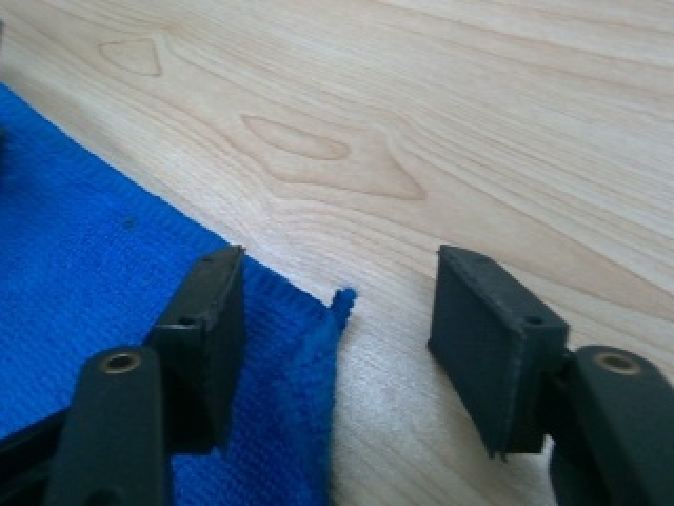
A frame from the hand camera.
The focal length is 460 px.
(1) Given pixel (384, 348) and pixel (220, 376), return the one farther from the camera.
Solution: Pixel (384, 348).
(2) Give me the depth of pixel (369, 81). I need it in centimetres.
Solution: Roughly 14.6 centimetres from the viewpoint.
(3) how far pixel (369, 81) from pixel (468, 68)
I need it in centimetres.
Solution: Straight line: 3.1 centimetres.
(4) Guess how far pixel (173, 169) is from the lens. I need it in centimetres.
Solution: That's 13.6 centimetres.
